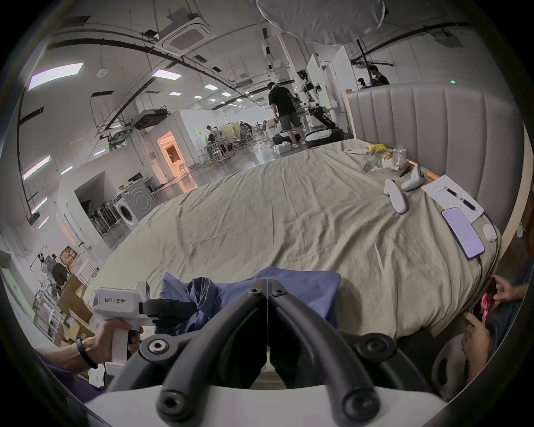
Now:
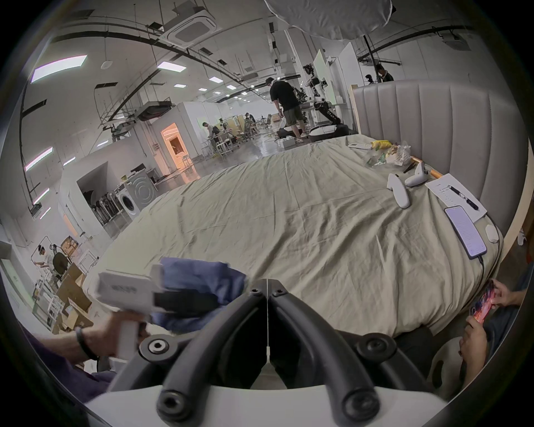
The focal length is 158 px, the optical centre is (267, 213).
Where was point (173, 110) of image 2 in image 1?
[168, 118]
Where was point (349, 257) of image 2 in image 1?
[348, 265]
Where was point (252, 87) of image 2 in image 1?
[247, 94]
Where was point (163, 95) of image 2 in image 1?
[159, 104]
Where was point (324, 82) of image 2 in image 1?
[318, 87]
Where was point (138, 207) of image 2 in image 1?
[136, 217]
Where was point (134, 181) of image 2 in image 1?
[132, 191]
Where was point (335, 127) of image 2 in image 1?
[330, 131]
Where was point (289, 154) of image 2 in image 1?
[285, 162]
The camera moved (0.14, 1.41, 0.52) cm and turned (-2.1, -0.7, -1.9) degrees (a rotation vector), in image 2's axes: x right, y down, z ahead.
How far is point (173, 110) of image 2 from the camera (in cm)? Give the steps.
In image 1: (168, 118)
Lens distortion: too large to triangulate
Depth by eye ≈ 532.3 cm
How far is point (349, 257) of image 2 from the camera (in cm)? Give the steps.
In image 1: (348, 265)
Lens distortion: too large to triangulate
Depth by eye ≈ 27.4 cm
